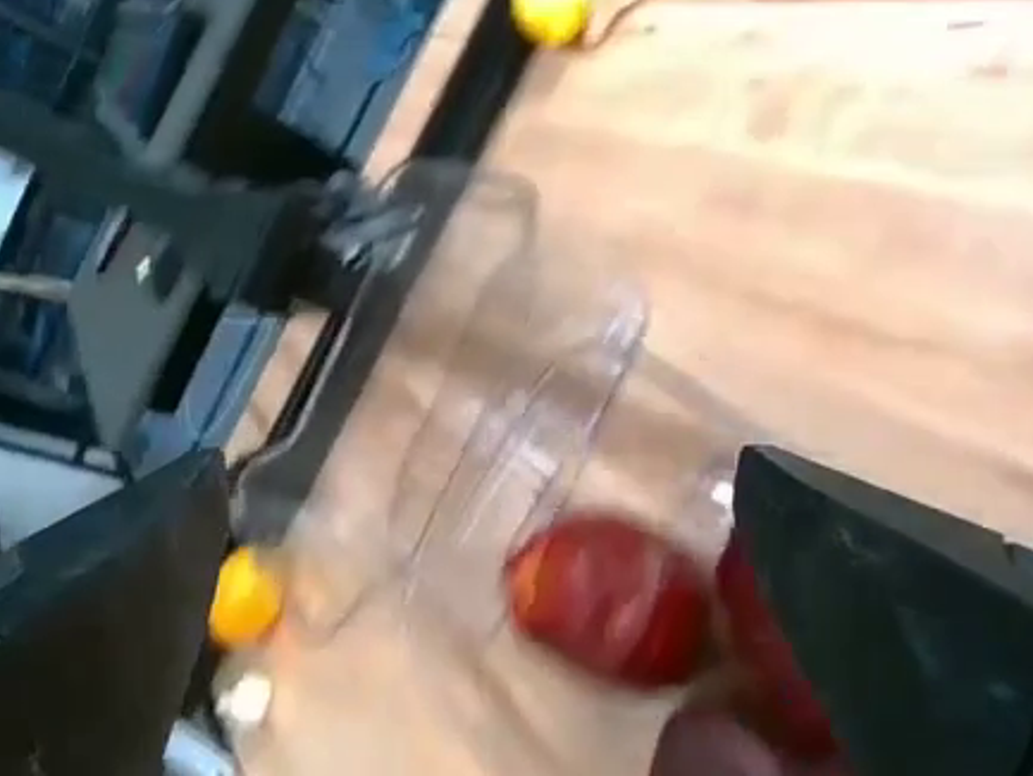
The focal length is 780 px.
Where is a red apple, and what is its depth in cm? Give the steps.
Position in the image: (604, 586)
Edge pixels: (518, 550), (705, 644)
Span in pixels = √((705 - 518)² + (644 - 550)²) = 209 px
Actual span ≈ 8.1 cm
Depth = focal length × actual span / span in pixels = 780 × 8.1 / 209 = 30.2 cm
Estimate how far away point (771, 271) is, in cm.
37.4
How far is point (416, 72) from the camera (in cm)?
74.5
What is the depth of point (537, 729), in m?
0.390
